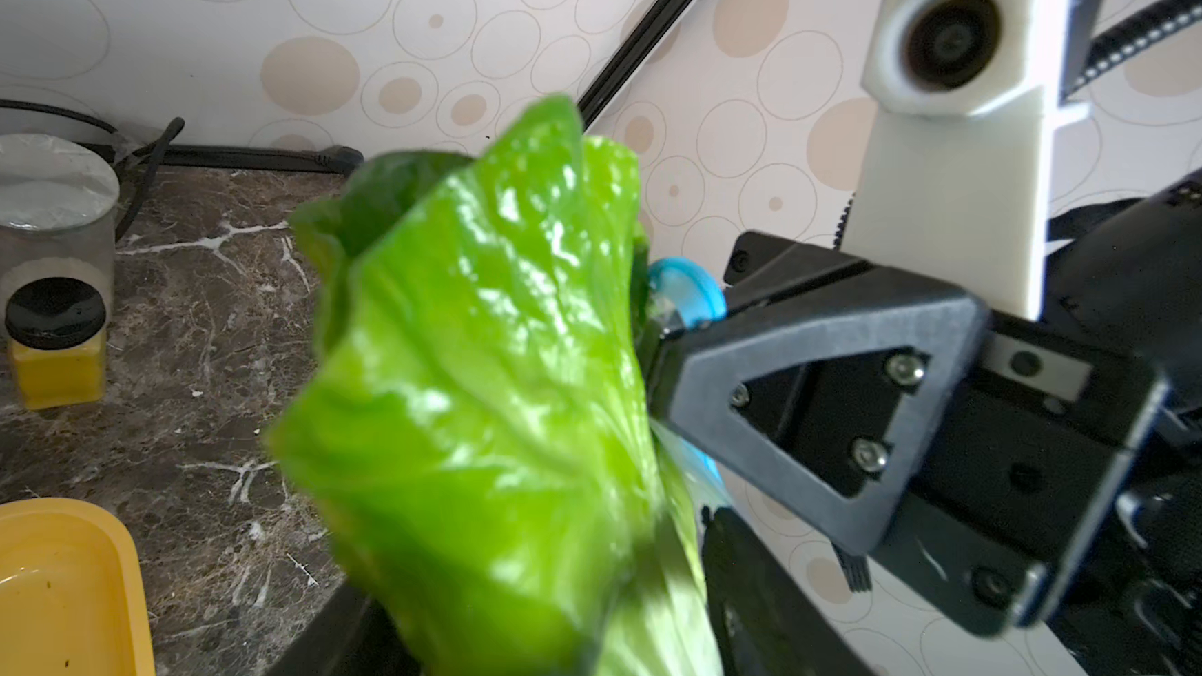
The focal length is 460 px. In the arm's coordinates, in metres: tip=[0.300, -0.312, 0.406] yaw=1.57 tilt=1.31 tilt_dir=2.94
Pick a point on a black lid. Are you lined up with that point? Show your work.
Black lid: pixel (55, 309)
Spot straight below the gripper: below the image
Gap right in the image ≈ -0.187 m
Gap up in the image ≈ 0.158 m
Image right, in the arm's axes = (cos(yaw), sin(yaw)) = (cos(1.57), sin(1.57)) = (0.001, 1.000)
Image up, in the arm's axes = (-sin(yaw), cos(yaw)) = (-1.000, 0.001)
Move = gap right · image right + gap up · image up = -0.187 · (0.001, 1.000) + 0.158 · (-1.000, 0.001) = (-0.158, -0.187) m
New position = tip + move = (0.300, -0.312) + (-0.158, -0.187) = (0.142, -0.499) m
Distance to move = √((-0.158)² + (-0.187)²) = 0.245 m
Lined up (within 0.02 m)? 0.245 ≥ 0.02, so no
